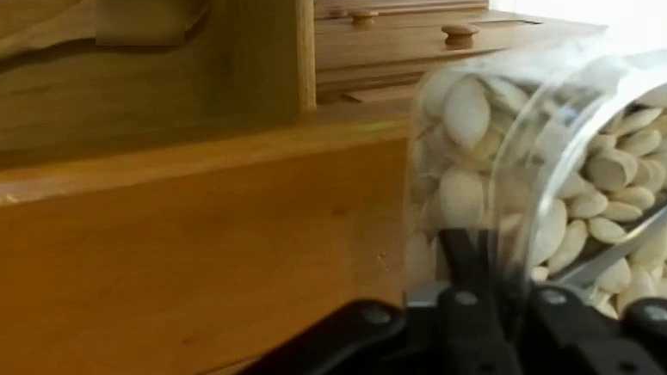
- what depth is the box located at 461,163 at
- 0.161 m.
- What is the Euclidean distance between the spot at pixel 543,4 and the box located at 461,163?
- 1.345 m.
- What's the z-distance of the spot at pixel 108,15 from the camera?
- 0.406 m.
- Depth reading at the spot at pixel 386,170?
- 0.235 m.
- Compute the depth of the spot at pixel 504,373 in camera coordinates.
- 0.095 m.
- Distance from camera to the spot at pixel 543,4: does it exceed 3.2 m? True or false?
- False.
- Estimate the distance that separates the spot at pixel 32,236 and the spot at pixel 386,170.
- 0.119 m.
